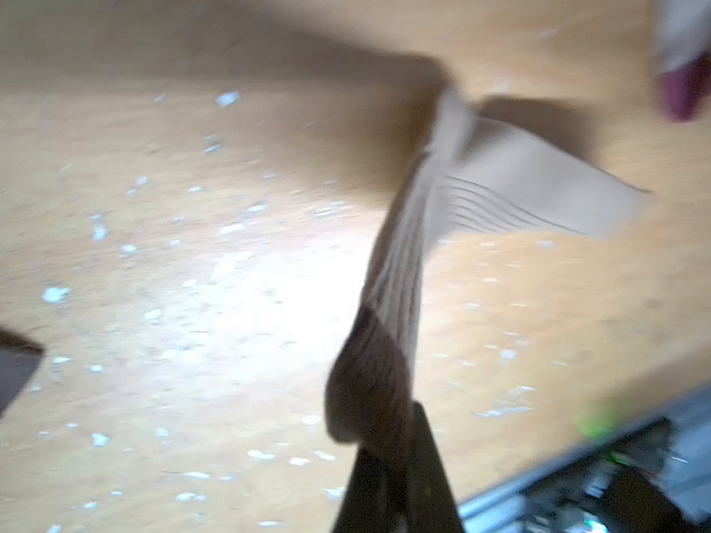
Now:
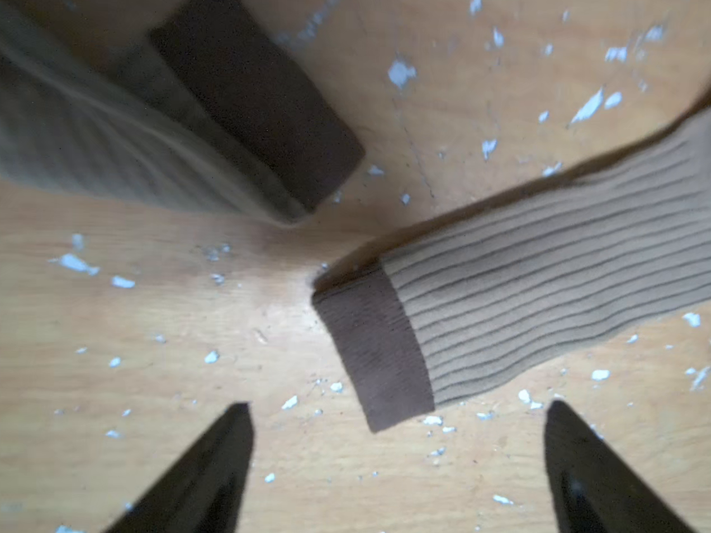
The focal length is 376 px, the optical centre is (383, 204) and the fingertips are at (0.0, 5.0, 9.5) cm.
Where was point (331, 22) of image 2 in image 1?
out of view
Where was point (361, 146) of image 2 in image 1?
[39, 351]
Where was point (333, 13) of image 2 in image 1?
out of view
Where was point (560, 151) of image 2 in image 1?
[214, 299]
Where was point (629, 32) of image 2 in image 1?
[235, 213]
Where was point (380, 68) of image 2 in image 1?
[36, 296]
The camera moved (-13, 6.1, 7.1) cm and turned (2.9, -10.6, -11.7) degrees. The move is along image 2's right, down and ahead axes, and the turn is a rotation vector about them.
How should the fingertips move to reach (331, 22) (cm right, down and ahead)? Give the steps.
Same point in image 1: out of view, so can't triangulate
Estimated depth ≈ 12.0 cm
Right of the camera ≈ -1.6 cm
Down from the camera ≈ -5.4 cm
From the fingertips = (right, down, depth) - fingertips = (-1.6, -5.4, 12.0) - (0.0, 5.0, 9.5) = (-1.6, -10.4, 2.5) cm
Between the fingers? no
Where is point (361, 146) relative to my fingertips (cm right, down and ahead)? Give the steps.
Same point in image 1: (39, 351)
Lens distortion: small
With the camera's turn undone = (39, 351) rotated by (-2.9, 10.6, 11.7) degrees = (125, 293)
Shift in x = 125 - 361 = -236 px
Pixels from centre = 125 - 383 = -258 px
Depth = (focal length * move right - pixels from centre * move ahead) / shift = (376 * (-13) - (-258) * 7.1) / (-236) = (-4888 - (-1831.8)) / (-236) = -3056.2 / (-236) = 12.9 cm
Right of the camera = (x - centre x) * depth / focal length = (361 - 383) * 12.9 / 376 = -0.8 cm
Down from the camera = (y - centre y) * depth / focal length = (146 - 204) * 12.9 / 376 = -2.0 cm
From the fingertips = (right, down, depth) - fingertips = (-0.8, -2.0, 12.9) - (0.0, 5.0, 9.5) = (-0.8, -7.0, 3.4) cm
Between the fingers? no
